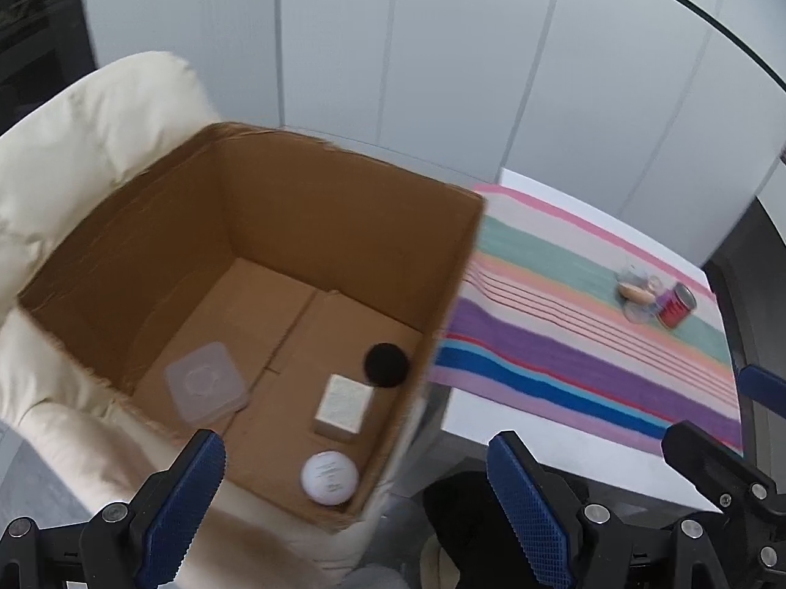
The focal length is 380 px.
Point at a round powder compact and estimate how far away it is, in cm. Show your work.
Pixel: (385, 364)
Opposite edges: (386, 343), (386, 387)
Size in the image = 387 − 343 = 44 px
Actual size ≈ 5.4 cm
Distance from the camera = focal length × actual size ÷ size in the image = 380 × 5.4 ÷ 44 = 46.6 cm
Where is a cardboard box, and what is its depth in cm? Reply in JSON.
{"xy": [297, 251], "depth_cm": 45.4}
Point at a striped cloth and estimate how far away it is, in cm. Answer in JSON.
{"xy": [541, 339], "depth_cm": 43.3}
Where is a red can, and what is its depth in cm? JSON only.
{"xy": [674, 309], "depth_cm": 43.5}
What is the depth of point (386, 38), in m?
0.936
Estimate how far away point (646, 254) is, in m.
0.555
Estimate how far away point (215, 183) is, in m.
0.392
